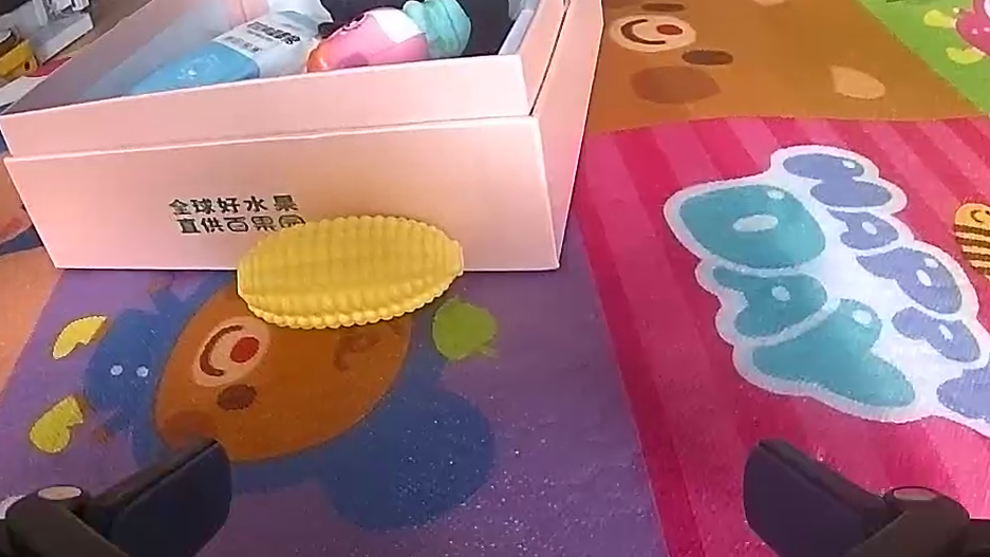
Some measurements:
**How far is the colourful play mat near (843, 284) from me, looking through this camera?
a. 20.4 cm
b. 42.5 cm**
a

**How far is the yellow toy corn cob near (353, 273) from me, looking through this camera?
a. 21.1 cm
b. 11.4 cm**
a

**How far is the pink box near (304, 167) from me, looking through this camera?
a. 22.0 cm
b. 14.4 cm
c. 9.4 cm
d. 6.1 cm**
a

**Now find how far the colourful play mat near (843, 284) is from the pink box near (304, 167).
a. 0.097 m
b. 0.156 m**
b

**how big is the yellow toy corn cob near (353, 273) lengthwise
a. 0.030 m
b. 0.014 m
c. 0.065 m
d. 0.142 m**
c

